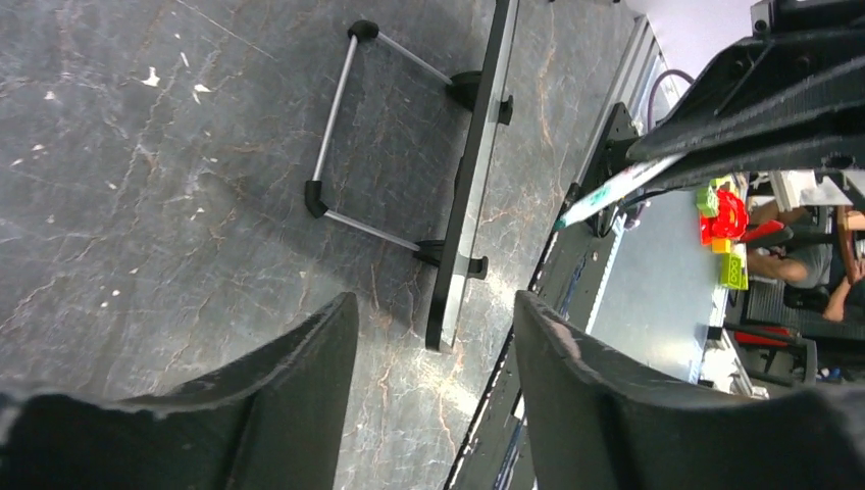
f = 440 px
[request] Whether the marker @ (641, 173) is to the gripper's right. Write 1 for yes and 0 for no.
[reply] 1
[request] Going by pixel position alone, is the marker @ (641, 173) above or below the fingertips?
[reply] above
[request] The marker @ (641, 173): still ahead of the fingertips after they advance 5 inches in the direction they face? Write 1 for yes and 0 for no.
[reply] 0
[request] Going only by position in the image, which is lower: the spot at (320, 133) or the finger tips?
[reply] the finger tips
